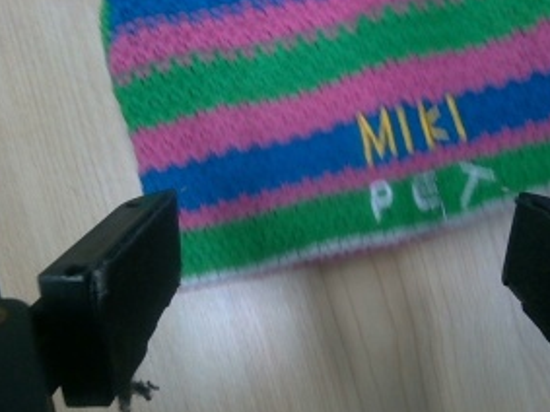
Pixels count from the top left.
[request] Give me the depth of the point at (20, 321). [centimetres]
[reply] 6.3 cm
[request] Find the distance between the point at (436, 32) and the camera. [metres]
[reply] 0.132 m
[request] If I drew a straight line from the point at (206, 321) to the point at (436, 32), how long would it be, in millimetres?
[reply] 124 mm
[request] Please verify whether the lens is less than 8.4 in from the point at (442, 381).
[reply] yep
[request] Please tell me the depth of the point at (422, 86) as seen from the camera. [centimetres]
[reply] 13.1 cm
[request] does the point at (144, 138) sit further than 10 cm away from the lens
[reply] yep
